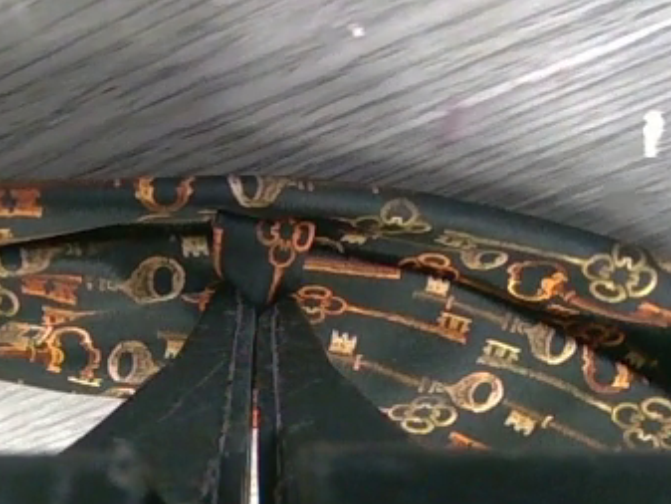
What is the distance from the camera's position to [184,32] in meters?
0.128

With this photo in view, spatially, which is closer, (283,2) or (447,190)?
(283,2)

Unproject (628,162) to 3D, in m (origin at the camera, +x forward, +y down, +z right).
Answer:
(0.150, -0.015, 0.050)

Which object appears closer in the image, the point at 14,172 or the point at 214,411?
the point at 214,411

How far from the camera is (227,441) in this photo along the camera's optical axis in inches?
3.29

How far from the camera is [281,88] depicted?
13.5 cm

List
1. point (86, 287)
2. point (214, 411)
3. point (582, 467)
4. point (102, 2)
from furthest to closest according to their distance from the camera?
point (86, 287) > point (102, 2) > point (214, 411) > point (582, 467)

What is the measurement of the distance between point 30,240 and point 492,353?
0.271 feet

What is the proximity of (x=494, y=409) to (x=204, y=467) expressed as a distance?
3.77 inches

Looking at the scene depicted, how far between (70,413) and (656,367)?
0.113 m

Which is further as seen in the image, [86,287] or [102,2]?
[86,287]

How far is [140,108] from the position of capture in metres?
0.134

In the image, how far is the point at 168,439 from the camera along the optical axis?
0.275 ft

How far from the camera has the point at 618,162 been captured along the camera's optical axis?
5.90 inches

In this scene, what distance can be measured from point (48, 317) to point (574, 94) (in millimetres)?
96

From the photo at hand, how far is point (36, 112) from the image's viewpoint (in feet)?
0.434

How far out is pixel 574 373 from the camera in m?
0.161

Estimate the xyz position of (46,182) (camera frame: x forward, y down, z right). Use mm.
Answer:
(135, -11, -47)

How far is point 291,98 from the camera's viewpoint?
13.6 centimetres

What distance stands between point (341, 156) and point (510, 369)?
50mm

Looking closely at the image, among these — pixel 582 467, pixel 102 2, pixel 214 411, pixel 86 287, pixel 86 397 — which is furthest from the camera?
pixel 86 397

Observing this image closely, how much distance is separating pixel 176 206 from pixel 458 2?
0.054 metres

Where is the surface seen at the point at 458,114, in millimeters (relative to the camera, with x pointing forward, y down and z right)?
(141, -22, 20)
